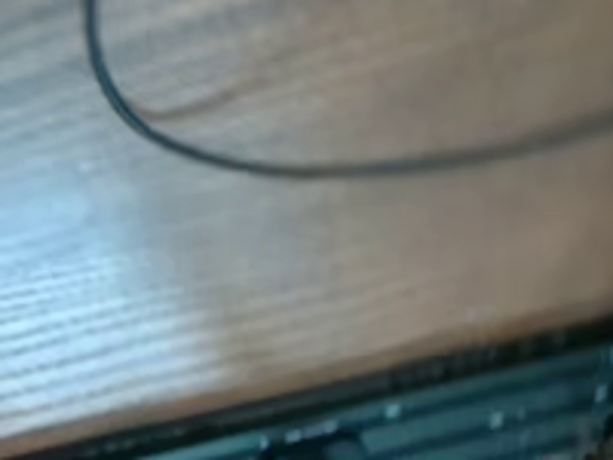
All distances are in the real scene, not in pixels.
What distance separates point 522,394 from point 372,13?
0.19 metres

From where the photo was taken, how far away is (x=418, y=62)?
1.257 ft

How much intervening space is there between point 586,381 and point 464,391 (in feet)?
0.20

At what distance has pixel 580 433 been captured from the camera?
19.31 inches

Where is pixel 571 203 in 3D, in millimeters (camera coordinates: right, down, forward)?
(110, -12, 445)

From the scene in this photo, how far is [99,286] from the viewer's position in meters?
0.38

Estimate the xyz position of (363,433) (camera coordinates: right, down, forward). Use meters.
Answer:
(0.022, 0.085, 0.443)

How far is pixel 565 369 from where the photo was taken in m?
0.47

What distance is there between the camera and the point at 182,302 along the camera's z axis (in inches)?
15.65

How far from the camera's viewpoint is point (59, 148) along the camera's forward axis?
34.6 centimetres

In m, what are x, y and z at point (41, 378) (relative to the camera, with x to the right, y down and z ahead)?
(-0.105, 0.059, 0.391)

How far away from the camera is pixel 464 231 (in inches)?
17.00

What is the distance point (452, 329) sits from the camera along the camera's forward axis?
0.46 metres

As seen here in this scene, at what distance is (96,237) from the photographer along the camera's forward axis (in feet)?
1.21

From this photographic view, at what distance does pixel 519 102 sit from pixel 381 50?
0.07 meters

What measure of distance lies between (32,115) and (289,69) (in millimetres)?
95

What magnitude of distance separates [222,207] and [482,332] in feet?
0.48

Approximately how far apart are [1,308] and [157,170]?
7.9cm
